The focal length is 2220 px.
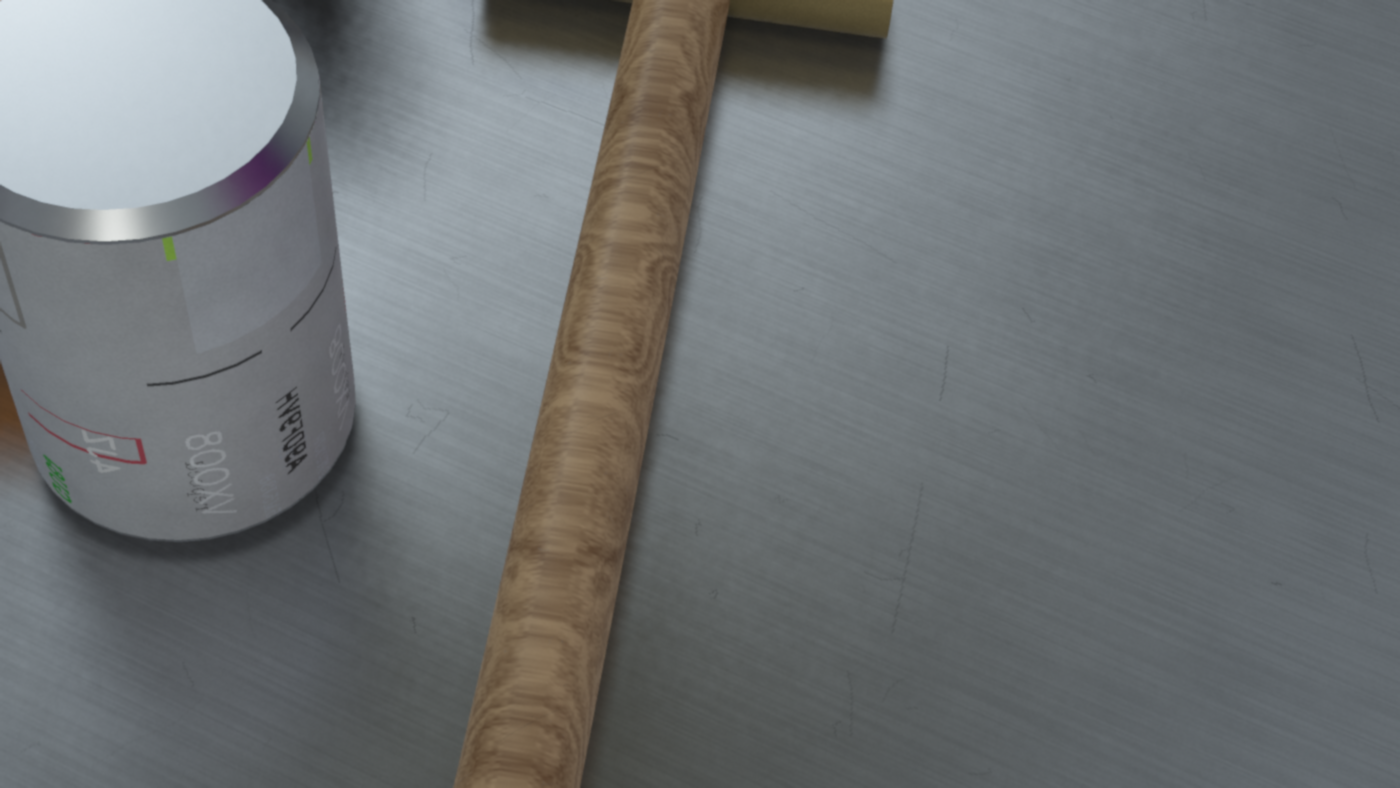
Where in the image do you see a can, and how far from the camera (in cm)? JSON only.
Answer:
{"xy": [170, 261], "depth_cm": 41.3}

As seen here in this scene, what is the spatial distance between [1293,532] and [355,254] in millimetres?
233

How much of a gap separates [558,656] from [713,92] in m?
0.189

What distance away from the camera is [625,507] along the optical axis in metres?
0.482

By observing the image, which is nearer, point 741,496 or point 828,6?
point 741,496

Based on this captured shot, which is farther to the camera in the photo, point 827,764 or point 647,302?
point 647,302

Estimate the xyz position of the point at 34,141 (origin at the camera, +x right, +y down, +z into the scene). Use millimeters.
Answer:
(-124, -47, 413)

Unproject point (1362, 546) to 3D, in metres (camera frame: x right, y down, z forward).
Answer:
(0.152, 0.035, 0.509)

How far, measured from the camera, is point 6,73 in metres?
0.423

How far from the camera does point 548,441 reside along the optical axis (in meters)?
0.486

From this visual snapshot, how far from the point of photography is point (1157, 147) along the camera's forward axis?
580 millimetres

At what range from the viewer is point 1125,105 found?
58.8 cm

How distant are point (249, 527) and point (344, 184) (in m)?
0.106

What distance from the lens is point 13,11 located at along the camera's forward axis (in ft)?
1.421

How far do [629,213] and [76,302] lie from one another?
146mm

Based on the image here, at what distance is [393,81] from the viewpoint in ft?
1.899

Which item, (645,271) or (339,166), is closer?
(645,271)

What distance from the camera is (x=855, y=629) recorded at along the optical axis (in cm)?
48.9
